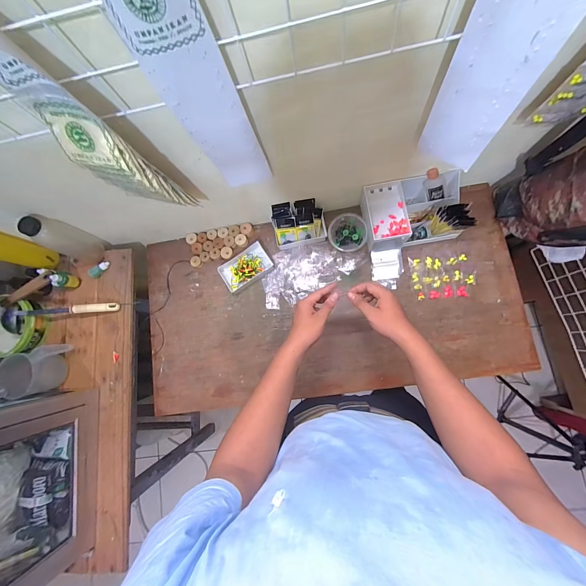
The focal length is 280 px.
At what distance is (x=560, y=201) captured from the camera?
55.3cm

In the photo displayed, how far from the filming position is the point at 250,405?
1.620ft

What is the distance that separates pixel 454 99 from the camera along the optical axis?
39.9cm

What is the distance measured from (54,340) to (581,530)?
3.479 ft

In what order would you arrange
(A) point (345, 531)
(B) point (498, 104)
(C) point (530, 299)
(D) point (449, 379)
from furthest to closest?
(C) point (530, 299) > (D) point (449, 379) > (B) point (498, 104) > (A) point (345, 531)

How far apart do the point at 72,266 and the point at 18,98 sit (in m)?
0.55

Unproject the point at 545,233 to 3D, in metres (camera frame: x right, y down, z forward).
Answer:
(0.508, -0.120, 0.571)

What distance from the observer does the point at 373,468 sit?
30.7cm

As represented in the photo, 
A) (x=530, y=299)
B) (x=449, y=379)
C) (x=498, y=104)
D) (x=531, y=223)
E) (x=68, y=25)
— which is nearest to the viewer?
(x=68, y=25)

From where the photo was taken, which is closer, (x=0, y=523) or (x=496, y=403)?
(x=0, y=523)

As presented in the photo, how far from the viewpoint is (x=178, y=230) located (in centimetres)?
81.2

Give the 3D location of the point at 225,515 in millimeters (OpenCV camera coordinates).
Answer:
(-68, 223, 283)

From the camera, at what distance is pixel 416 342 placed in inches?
19.54

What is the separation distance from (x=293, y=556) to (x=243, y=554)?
0.134 ft

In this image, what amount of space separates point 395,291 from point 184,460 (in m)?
0.89

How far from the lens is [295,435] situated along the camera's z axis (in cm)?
45.9

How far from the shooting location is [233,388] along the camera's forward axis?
0.77 metres

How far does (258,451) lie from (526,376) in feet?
4.82

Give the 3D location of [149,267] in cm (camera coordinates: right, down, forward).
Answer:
(-43.1, -7.8, 85.4)

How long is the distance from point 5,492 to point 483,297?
116.2 centimetres

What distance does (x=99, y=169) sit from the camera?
0.43 m

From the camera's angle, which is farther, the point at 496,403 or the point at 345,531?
the point at 496,403

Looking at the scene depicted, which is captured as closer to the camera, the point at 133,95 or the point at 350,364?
the point at 133,95
